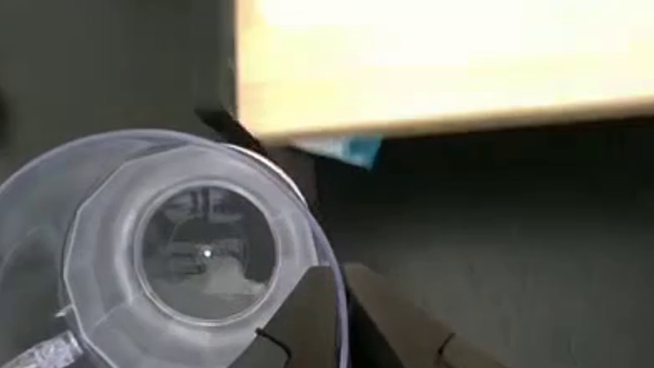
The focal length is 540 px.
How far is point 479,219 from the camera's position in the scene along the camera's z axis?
356 mm

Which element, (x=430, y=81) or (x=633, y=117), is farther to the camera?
(x=633, y=117)

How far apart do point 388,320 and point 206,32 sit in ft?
0.461

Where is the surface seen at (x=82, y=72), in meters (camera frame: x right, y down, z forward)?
(-0.186, -0.085, 0.397)

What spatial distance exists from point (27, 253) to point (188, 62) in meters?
0.293

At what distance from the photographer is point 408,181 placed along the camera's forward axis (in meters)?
0.364

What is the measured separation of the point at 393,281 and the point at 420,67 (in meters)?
0.170

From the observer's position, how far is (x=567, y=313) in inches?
13.28

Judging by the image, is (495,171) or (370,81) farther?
(495,171)

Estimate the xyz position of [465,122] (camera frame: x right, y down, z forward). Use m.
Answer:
(0.053, -0.024, 0.215)

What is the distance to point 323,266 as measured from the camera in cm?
10.4

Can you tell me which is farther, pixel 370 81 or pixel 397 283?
pixel 397 283

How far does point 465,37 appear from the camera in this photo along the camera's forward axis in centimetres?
21.8

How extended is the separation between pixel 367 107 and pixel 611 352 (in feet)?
0.761

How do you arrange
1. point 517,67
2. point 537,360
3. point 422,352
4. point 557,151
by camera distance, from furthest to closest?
point 557,151
point 537,360
point 517,67
point 422,352

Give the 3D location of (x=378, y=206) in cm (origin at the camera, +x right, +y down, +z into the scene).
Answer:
(3.3, 1.5, 36.1)

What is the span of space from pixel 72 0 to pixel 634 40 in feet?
1.269

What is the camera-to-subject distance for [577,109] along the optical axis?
0.210 meters

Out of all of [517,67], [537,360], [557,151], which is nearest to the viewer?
[517,67]

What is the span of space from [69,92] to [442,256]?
11.58 inches

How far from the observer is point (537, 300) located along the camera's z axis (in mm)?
340

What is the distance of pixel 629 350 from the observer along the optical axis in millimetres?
330

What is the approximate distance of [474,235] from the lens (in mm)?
353
